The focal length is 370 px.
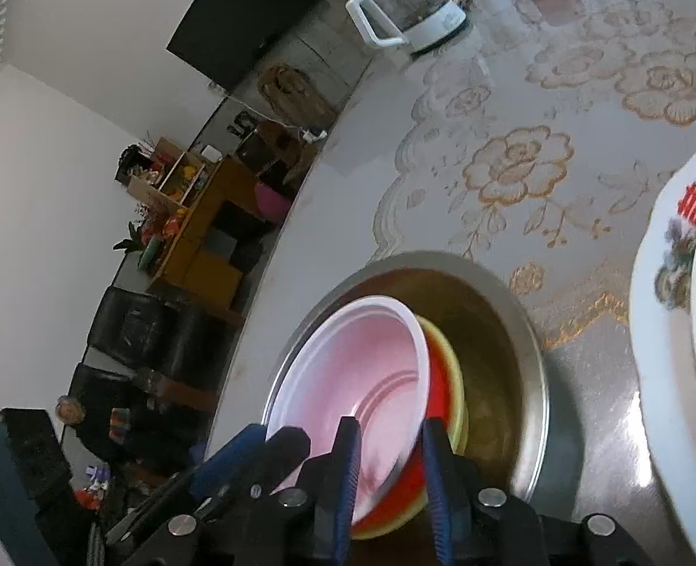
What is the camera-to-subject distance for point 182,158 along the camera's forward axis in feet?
9.315

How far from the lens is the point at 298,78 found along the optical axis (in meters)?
1.958

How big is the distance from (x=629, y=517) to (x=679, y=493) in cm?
4.6

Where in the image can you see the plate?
(693,201)

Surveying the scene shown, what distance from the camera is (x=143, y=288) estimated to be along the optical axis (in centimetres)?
258.6

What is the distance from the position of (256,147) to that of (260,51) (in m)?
0.754

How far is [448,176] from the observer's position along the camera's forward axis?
0.284 m

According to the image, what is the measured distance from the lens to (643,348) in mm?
88

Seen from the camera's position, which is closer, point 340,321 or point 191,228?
point 340,321

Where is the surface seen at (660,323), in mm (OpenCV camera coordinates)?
(103, 10, 87)

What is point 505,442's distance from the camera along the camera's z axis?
143 millimetres

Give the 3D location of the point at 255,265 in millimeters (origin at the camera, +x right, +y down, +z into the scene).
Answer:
(-753, -154, 2887)

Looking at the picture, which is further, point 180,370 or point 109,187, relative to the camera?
point 109,187

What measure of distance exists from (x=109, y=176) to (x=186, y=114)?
89.9 centimetres

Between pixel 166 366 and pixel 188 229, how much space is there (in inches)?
38.89

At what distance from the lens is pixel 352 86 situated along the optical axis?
199.3 centimetres

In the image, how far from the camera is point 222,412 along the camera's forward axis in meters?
0.379

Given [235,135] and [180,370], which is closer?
[180,370]
